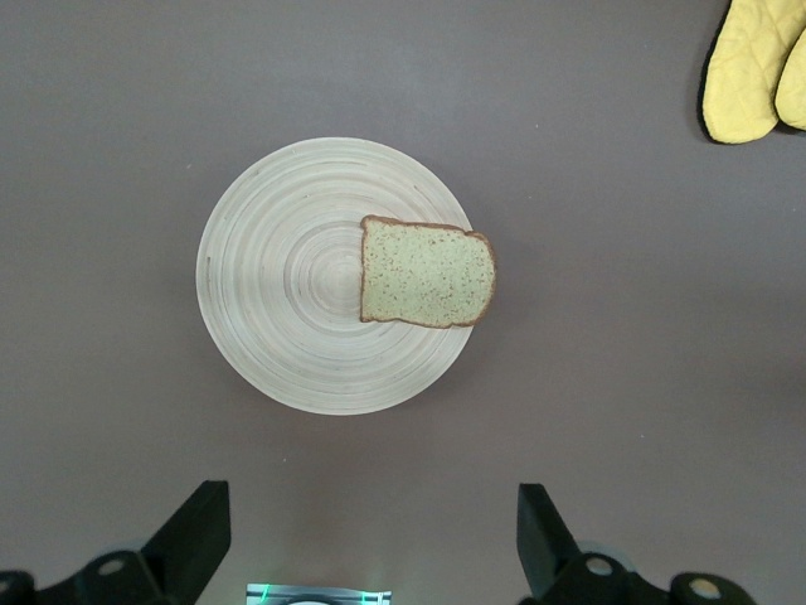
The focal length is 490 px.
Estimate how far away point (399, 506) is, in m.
0.638
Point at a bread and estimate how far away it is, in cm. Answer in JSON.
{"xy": [430, 274], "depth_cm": 51.3}
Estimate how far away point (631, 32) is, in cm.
50.5
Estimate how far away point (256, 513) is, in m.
0.628
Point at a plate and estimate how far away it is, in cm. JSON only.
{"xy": [278, 264], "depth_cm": 53.5}
